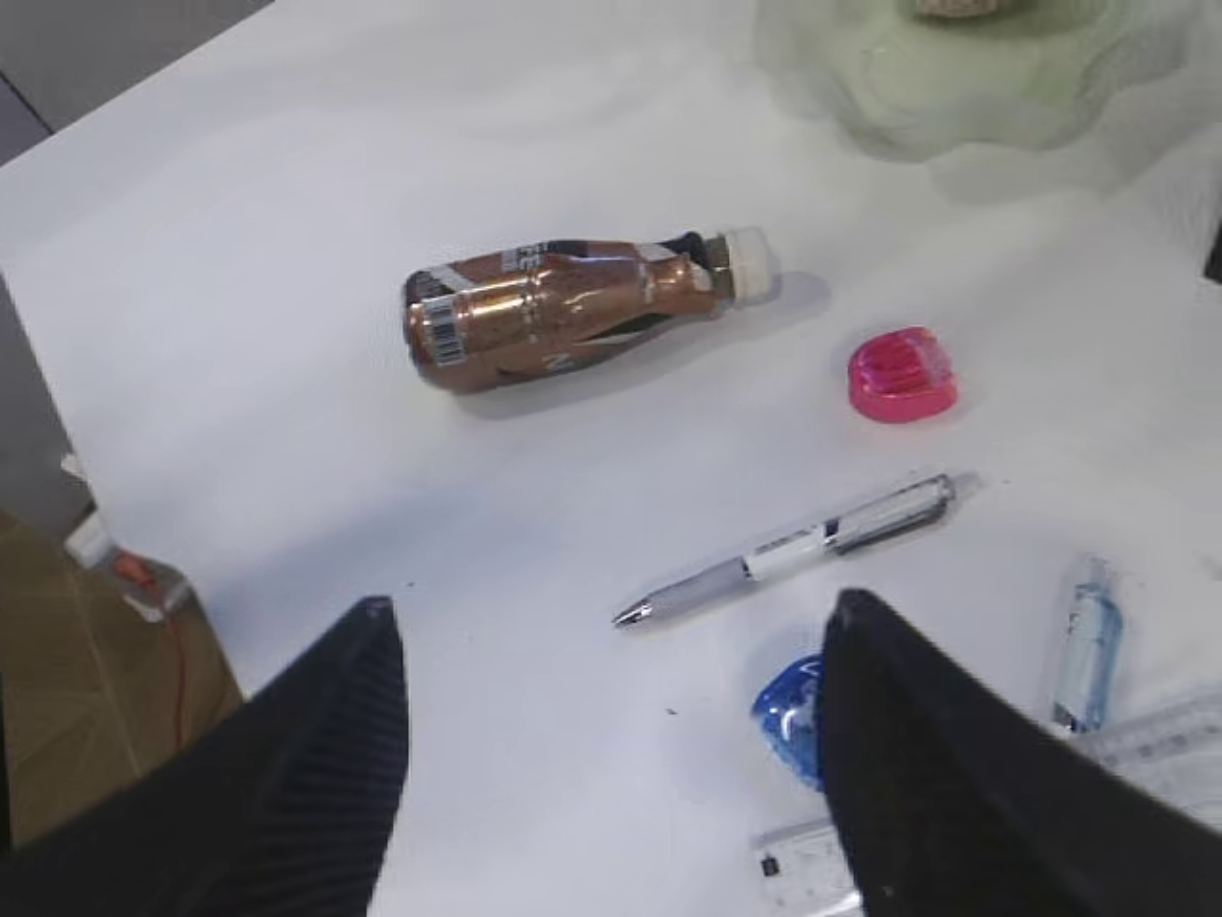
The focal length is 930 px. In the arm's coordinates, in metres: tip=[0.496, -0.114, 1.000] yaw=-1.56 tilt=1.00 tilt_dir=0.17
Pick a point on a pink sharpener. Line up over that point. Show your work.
Pink sharpener: pixel (902, 381)
Where the gripper would land: (762, 851)
Offset right in the image ~ 0.075 m
Offset up in the image ~ 0.170 m
Image right, in the arm's axes = (cos(yaw), sin(yaw)) = (cos(-1.56), sin(-1.56)) = (0.011, -1.000)
Image up, in the arm's axes = (-sin(yaw), cos(yaw)) = (1.000, 0.011)
Move = offset right * image right + offset up * image up = 0.075 * (0.011, -1.000) + 0.170 * (1.000, 0.011) = (0.171, -0.073) m
Target = tip + move = (0.496, -0.114) + (0.171, -0.073) = (0.667, -0.187) m
Length of the move = sqrt(0.171**2 + (-0.073)**2) = 0.186 m
Lined up to begin with (within 0.02 m)? 0.186 >= 0.02, so no
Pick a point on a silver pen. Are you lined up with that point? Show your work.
Silver pen: pixel (913, 507)
Where the gripper would land: (762, 851)
Offset right in the image ~ 0.069 m
Offset up in the image ~ 0.115 m
Image right, in the arm's axes = (cos(yaw), sin(yaw)) = (cos(-1.56), sin(-1.56)) = (0.011, -1.000)
Image up, in the arm's axes = (-sin(yaw), cos(yaw)) = (1.000, 0.011)
Move = offset right * image right + offset up * image up = 0.069 * (0.011, -1.000) + 0.115 * (1.000, 0.011) = (0.116, -0.068) m
Target = tip + move = (0.496, -0.114) + (0.116, -0.068) = (0.612, -0.182) m
Length of the move = sqrt(0.116**2 + (-0.068)**2) = 0.134 m
Lined up (within 0.02 m)? 0.134 >= 0.02, so no
